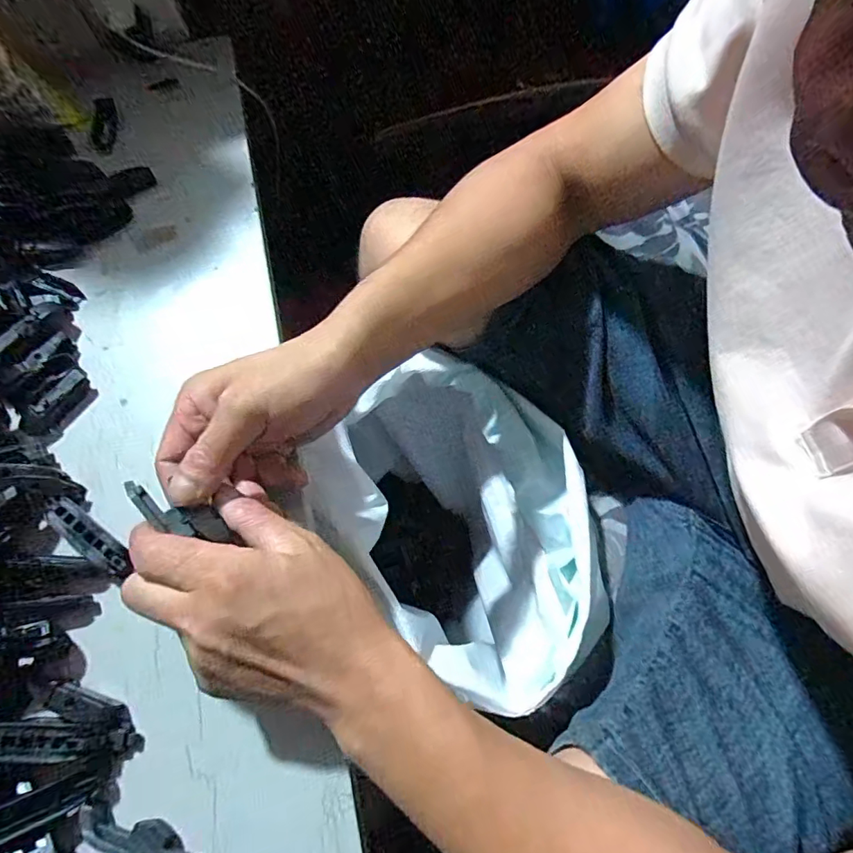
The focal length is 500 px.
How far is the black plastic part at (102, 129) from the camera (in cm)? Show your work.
Opposite edges: (109, 97), (101, 154)
Physical size ≈ 5.3 cm
Size in the image = √((109 − 101)² + (154 − 97)²) = 58 px
Distance = focal length × physical size ÷ size in the image = 500 × 5.3 ÷ 58 = 45.7 cm
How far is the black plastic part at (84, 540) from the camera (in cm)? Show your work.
Opposite edges: (50, 502), (129, 575)
Physical size ≈ 6.8 cm
Size in the image = √((129 − 50)² + (575 − 502)²) = 108 px
Distance = focal length × physical size ÷ size in the image = 500 × 6.8 ÷ 108 = 31.5 cm
